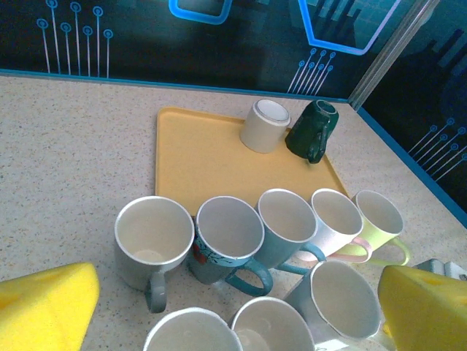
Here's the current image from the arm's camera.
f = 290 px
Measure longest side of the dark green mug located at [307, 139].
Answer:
12.5 cm
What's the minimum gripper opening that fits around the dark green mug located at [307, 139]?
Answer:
7.2 cm
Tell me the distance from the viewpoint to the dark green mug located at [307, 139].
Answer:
60.1 cm
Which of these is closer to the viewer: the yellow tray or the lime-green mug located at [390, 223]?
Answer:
The lime-green mug
